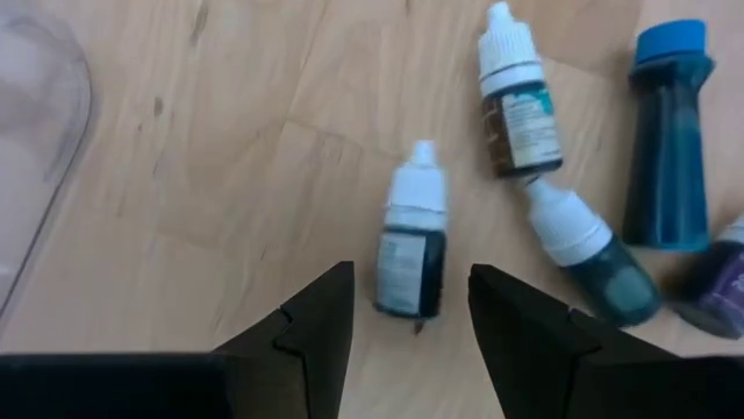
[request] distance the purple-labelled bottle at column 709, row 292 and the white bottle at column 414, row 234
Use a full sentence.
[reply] The 3D distance between the purple-labelled bottle at column 709, row 292 and the white bottle at column 414, row 234 comes to 83 mm.
